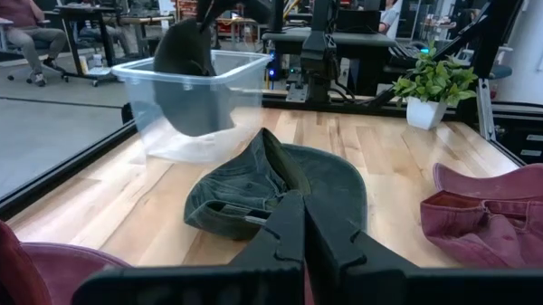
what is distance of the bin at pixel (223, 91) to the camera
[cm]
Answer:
43.2
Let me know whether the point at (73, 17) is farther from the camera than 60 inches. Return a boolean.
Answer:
true
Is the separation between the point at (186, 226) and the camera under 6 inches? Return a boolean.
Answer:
false
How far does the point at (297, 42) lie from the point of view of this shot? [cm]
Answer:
87.3
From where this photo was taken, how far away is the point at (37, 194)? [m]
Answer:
0.369
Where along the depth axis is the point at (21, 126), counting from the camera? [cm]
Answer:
243.2
